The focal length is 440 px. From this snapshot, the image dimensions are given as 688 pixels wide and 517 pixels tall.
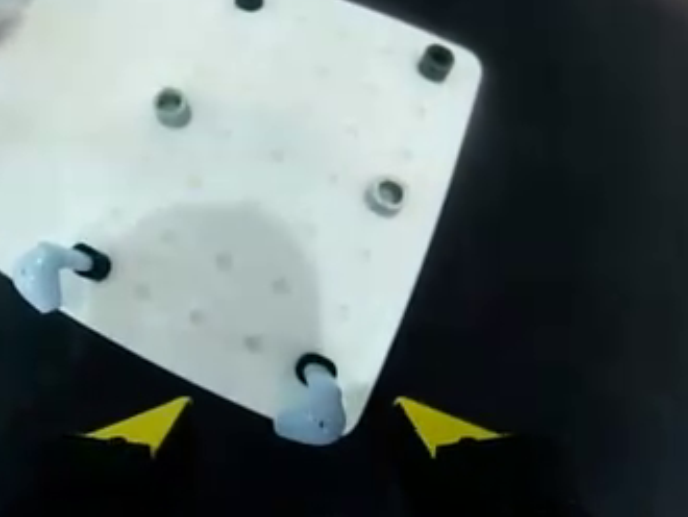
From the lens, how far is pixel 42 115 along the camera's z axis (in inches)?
5.38

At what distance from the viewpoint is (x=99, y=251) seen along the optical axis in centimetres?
12.7

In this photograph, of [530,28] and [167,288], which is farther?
[530,28]

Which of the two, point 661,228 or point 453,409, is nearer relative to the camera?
point 453,409

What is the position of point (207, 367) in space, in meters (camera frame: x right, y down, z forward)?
(-0.043, 0.035, 0.133)

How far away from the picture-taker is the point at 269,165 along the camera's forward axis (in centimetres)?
14.6

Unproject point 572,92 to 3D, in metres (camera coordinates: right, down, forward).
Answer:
(0.111, -0.078, 0.182)

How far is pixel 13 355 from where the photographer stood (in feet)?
0.408

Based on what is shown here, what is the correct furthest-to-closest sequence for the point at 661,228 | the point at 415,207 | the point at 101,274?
the point at 661,228
the point at 415,207
the point at 101,274

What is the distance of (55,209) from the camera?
133mm

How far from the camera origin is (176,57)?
148mm

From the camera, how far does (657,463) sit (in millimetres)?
157

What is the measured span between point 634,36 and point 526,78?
0.370ft

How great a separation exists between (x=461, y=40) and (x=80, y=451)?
0.661 ft

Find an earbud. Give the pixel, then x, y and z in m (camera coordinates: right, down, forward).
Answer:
(311,415), at (-0.007, 0.038, 0.102)

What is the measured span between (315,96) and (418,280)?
7.5cm

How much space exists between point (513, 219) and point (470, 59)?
0.228 feet

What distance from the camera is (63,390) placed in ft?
0.414
